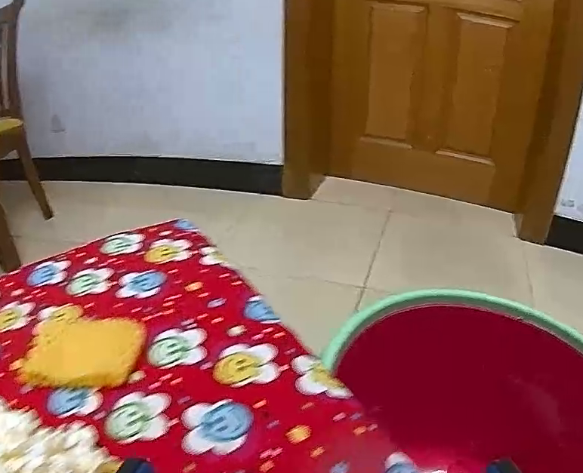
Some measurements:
The surface at x=319, y=6 closer than 240cm to the lens? Reply YES or NO.
YES
what is distance between the surface at x=92, y=176 and the surface at x=409, y=226
I need it in centimeters.
140.9cm
From the surface at x=216, y=271, how far is the surface at x=183, y=269? I need it in centimeters.
2.8cm
